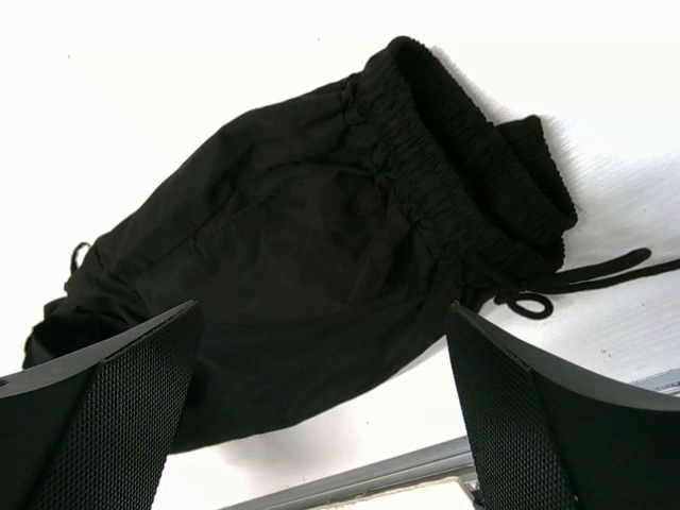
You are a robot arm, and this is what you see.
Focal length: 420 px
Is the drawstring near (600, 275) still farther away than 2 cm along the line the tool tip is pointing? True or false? True
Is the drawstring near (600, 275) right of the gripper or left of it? Right
